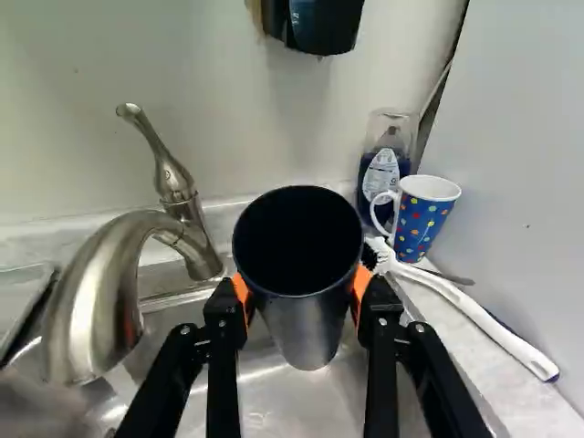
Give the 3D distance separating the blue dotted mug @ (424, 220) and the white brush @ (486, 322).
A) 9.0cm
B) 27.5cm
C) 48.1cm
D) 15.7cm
D) 15.7cm

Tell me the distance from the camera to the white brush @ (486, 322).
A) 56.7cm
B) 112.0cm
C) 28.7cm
C) 28.7cm

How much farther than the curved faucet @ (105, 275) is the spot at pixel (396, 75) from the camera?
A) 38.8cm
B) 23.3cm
B) 23.3cm

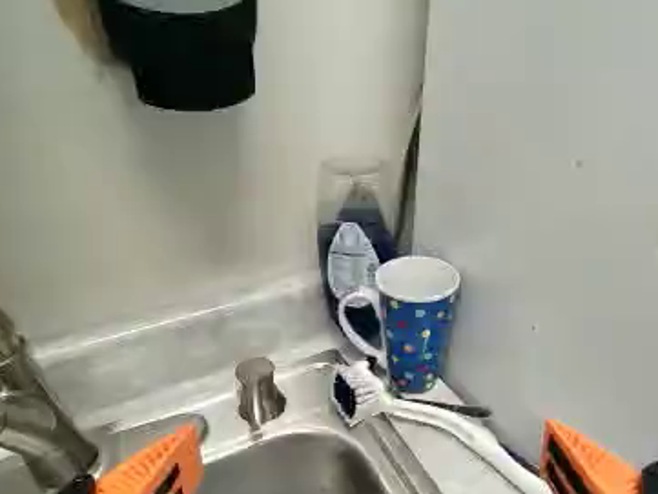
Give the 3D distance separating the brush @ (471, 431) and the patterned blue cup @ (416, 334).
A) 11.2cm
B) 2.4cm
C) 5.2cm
A) 11.2cm

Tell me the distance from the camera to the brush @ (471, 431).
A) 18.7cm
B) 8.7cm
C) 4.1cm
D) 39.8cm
D) 39.8cm

